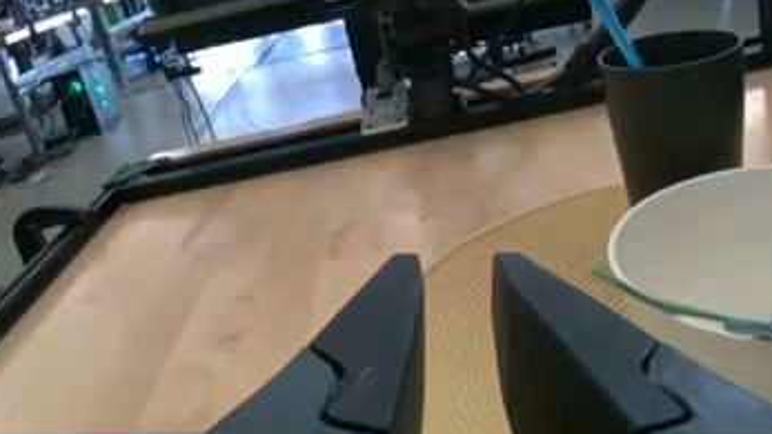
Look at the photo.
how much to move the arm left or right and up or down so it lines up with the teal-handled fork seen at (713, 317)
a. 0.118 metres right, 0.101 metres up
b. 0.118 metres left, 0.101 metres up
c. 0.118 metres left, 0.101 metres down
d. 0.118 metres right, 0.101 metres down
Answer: d
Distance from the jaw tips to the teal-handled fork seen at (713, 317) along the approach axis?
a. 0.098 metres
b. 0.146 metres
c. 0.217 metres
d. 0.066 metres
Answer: b
